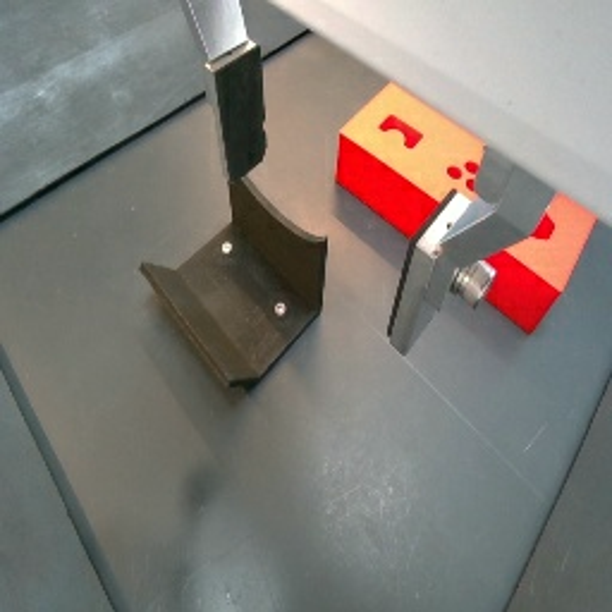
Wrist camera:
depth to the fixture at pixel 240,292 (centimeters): 34.3
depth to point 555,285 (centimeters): 30.0
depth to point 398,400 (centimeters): 30.7
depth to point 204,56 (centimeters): 14.2
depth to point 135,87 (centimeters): 44.1
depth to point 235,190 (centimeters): 34.6
